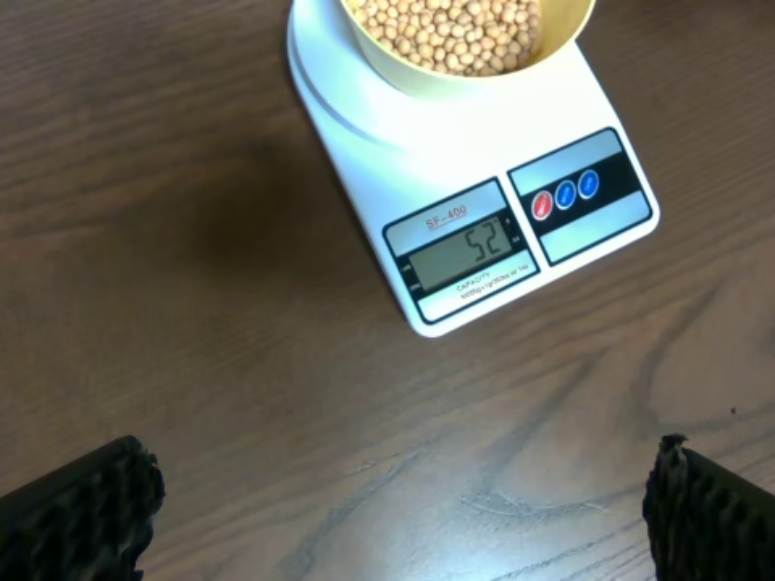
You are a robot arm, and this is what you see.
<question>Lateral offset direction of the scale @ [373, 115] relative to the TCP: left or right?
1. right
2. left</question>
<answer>2</answer>
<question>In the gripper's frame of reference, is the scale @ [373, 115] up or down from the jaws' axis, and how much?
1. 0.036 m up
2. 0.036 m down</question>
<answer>1</answer>
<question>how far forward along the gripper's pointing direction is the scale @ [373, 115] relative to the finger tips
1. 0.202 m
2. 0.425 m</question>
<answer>1</answer>
